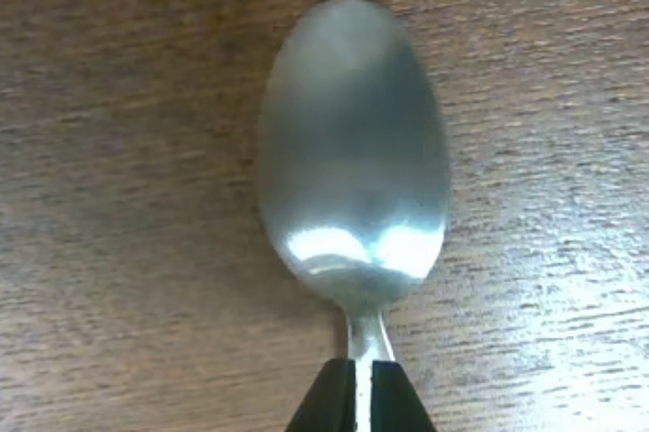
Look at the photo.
1. Using the camera on my hand, how far up or down is the spoon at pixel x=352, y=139 from where I point? A rough figure will do. Reply in plain English.
On the wrist cam picture, the spoon is away from where the fingers aim, vertically, by 4 cm up.
2. Still short of the spoon after the jaws advance 2 cm straight ahead?
No
